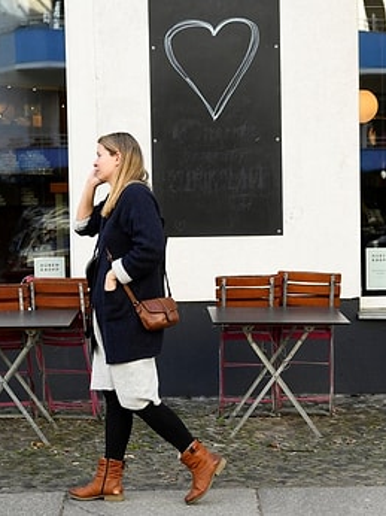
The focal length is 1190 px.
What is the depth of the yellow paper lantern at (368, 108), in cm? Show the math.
Opposite edges: (365, 89), (365, 123)
True size ≈ 25.5 cm
Apparent size = 123 − 89 = 34 px
Distance = focal length × true size ÷ apparent size = 1190 × 25.5 ÷ 34 = 892.5 cm
